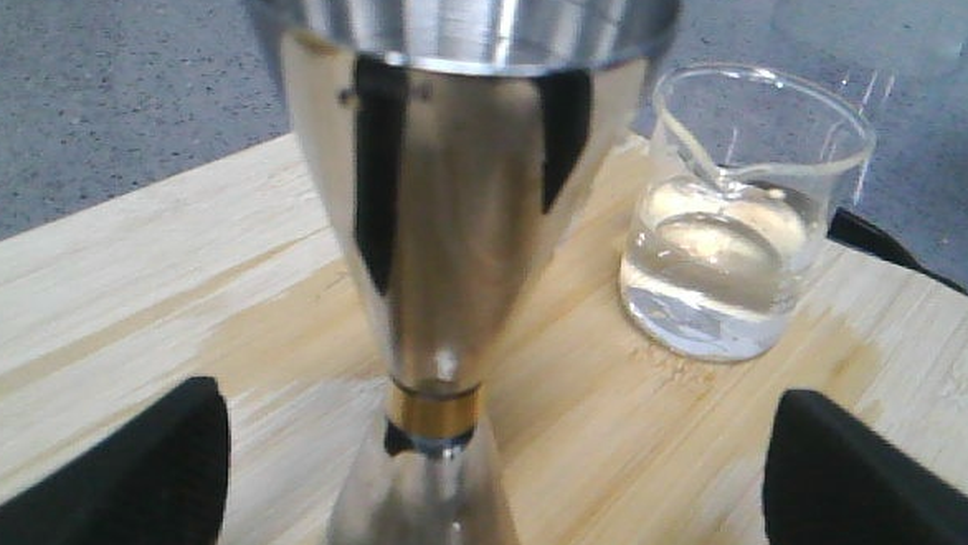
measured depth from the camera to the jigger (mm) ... 73
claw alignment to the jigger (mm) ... left: 0, up: 55
